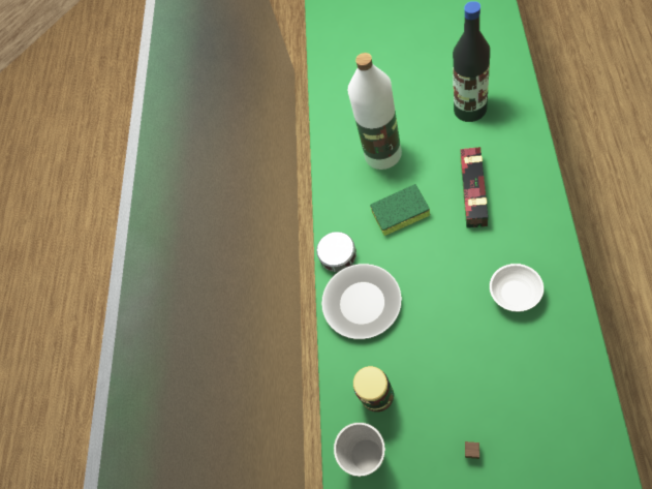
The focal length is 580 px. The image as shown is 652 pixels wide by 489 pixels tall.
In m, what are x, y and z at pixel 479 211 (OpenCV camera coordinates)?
(0.322, -0.069, 1.233)

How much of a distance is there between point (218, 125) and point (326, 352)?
622 millimetres

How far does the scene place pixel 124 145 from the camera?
258.7 cm

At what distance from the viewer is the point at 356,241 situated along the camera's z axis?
4.292 feet

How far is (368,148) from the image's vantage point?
131.9 cm

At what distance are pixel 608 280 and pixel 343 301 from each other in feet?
3.514

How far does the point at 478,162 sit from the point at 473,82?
171 millimetres

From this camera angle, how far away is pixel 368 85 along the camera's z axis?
3.785 feet

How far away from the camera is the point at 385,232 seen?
50.62 inches

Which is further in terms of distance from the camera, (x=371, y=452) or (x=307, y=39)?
(x=307, y=39)

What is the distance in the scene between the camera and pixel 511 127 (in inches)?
53.40

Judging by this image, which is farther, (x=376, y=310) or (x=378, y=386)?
(x=376, y=310)

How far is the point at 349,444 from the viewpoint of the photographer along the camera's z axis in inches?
42.71

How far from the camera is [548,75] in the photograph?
89.74 inches

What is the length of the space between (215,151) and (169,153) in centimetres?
27.1

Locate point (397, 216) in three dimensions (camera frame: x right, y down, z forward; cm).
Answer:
(15.5, -6.1, 128.0)

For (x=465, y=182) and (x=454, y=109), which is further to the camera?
(x=454, y=109)
